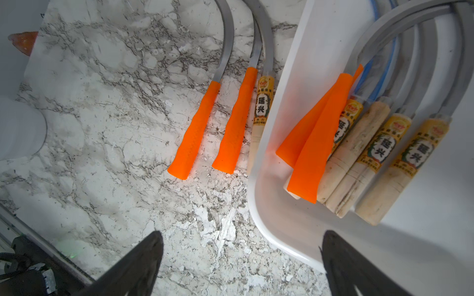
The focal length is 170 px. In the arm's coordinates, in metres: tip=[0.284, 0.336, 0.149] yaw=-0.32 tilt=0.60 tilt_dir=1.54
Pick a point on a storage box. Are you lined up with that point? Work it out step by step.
Storage box: pixel (259, 200)
Spot straight below the gripper: (252, 210)
Gap right in the image ~ 0.007 m
Gap up in the image ~ 0.009 m
Image right, in the arm's axes = (cos(yaw), sin(yaw)) = (cos(-0.32), sin(-0.32)) = (0.949, -0.315)
Image up, in the arm's axes = (-sin(yaw), cos(yaw)) = (0.315, 0.949)
Move = gap right * image right + gap up * image up = 0.007 * (0.949, -0.315) + 0.009 * (0.315, 0.949) = (0.009, 0.006) m
Target = tip + move = (0.284, 0.336) + (0.009, 0.006) = (0.293, 0.342) m
Distance to move = sqrt(0.009**2 + 0.006**2) = 0.011 m
Lined up (within 0.02 m)? 0.011 < 0.02, so yes
